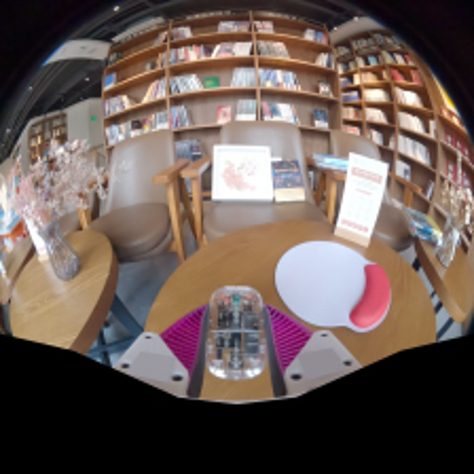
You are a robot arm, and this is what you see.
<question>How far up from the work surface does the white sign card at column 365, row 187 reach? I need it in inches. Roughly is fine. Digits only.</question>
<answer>8</answer>
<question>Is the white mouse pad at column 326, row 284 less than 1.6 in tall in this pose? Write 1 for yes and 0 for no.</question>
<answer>1</answer>
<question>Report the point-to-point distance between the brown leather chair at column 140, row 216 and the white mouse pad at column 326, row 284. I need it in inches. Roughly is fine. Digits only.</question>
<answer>32</answer>
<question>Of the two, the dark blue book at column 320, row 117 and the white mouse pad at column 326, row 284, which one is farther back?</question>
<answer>dark blue book</answer>
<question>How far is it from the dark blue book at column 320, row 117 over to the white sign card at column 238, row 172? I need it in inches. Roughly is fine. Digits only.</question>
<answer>59</answer>
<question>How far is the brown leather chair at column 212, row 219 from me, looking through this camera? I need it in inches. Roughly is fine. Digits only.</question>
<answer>29</answer>
